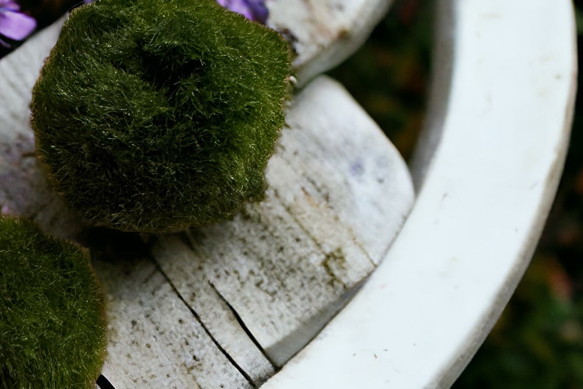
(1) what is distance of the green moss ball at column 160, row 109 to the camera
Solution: 394 millimeters or so.
